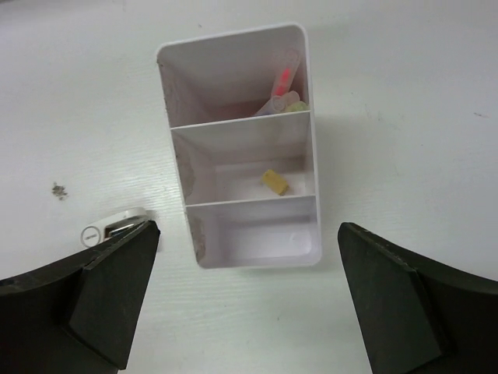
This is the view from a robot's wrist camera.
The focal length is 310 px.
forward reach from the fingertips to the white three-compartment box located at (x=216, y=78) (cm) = 12.8
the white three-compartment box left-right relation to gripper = left
